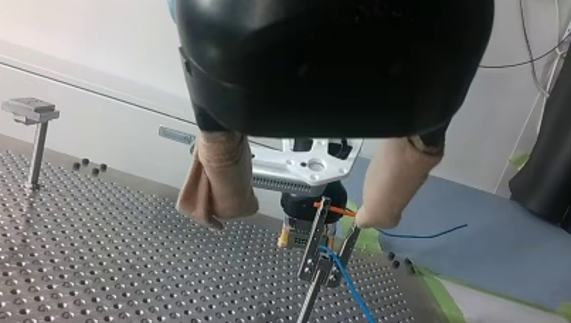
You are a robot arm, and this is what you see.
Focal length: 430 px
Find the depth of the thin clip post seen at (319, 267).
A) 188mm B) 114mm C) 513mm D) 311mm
D
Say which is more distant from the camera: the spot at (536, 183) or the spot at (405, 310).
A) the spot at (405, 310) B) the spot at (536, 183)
B
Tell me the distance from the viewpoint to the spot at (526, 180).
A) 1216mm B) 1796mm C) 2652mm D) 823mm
A
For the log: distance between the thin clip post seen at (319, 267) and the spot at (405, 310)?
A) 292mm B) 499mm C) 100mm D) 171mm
A
